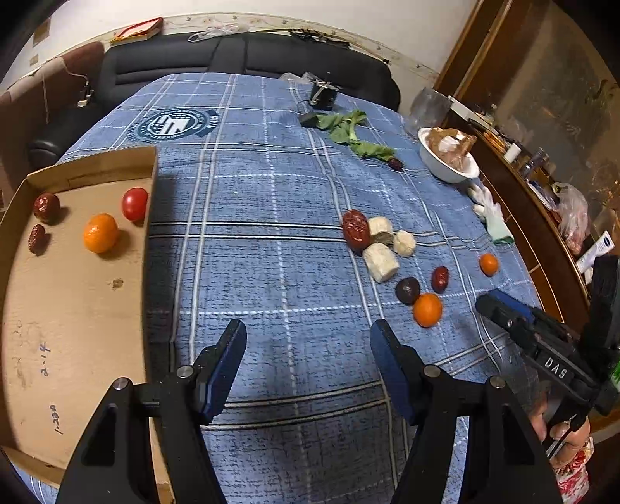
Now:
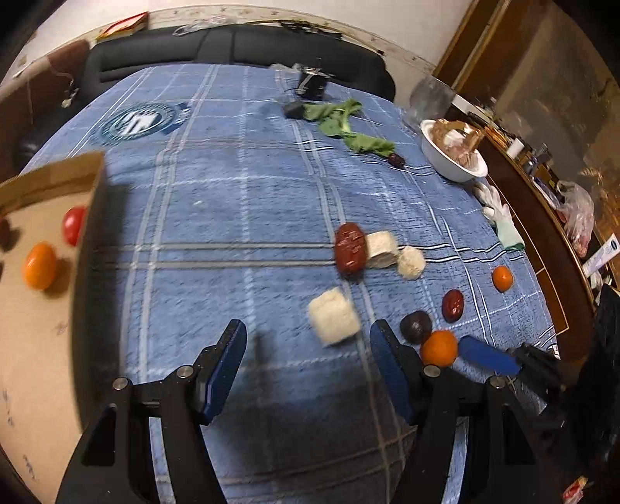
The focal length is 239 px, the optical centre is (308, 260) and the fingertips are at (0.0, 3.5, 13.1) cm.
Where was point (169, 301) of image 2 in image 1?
[217, 262]
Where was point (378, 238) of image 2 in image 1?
[377, 221]
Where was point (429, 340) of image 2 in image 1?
[419, 299]
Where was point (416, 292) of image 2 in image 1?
[408, 266]
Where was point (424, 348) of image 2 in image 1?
[414, 307]
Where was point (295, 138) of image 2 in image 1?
[311, 145]
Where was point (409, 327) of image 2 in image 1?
[402, 289]
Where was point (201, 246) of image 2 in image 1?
[241, 223]
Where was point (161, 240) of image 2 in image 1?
[208, 218]
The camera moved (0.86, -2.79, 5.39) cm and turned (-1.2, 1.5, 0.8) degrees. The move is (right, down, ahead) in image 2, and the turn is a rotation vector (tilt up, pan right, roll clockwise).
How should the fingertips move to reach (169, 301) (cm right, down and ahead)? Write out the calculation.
In image 1: (217, 262)
Lens distortion: too large to triangulate
Estimated depth ≈ 13.1 cm
Right of the camera ≈ -8.8 cm
Down from the camera ≈ 2.6 cm
Offset = (right, down, depth) - fingertips = (-8.8, 2.6, 13.1) - (0.0, 3.5, 13.1) = (-8.8, -0.9, 0.0) cm
Between the fingers? no
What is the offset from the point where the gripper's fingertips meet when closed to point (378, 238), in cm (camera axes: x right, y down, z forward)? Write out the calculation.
In image 1: (377, 221)
Lens distortion: small
Without the rotation = (377, 221) rotated by (1.2, -1.5, -0.8) degrees = (370, 215)
Parallax in y = 215 - 238 = -23 px
Pixels from centre = 215 - 260 = -45 px
Depth = (focal length · move down - pixels from centre · move ahead) / parallax = (239 · (-2.79) - (-45) · 5.39) / (-23) = (-666.81 - (-242.55)) / (-23) = -424.26 / (-23) = 18.4 cm
Right of the camera ≈ 5.6 cm
Down from the camera ≈ -1.8 cm
Offset = (right, down, depth) - fingertips = (5.6, -1.8, 18.4) - (0.0, 3.5, 13.1) = (5.6, -5.3, 5.3) cm
Between the fingers? no
